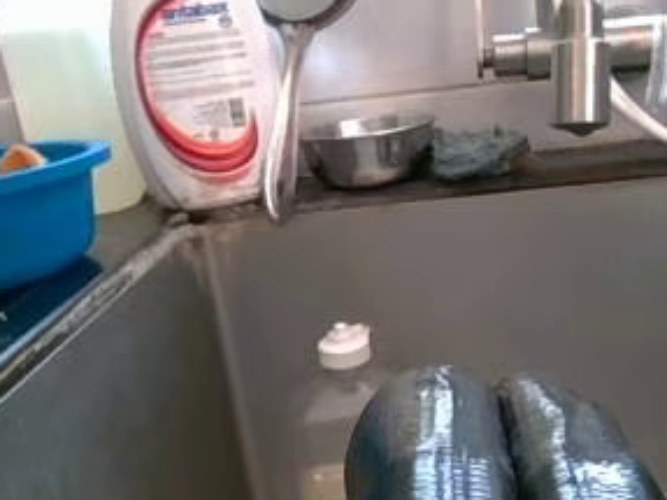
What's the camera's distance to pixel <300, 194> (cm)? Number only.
57.7
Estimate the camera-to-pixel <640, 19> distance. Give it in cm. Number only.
52.4
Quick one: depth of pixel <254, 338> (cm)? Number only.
59.6
